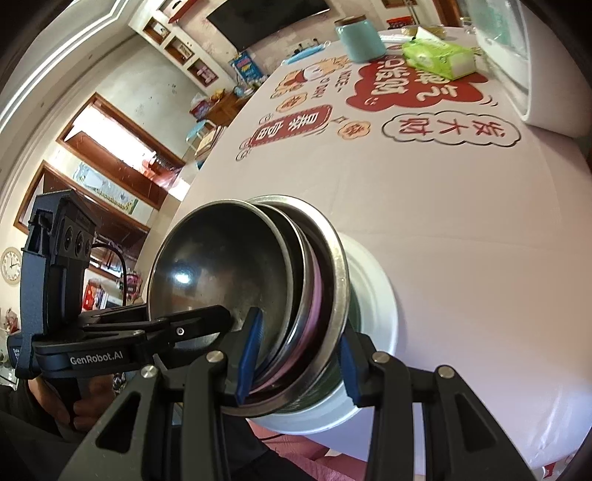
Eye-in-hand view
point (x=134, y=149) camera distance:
2.88 metres
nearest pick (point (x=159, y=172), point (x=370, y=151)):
point (x=370, y=151)
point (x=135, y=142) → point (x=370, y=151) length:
4.29 metres
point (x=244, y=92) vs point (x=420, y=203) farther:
point (x=244, y=92)
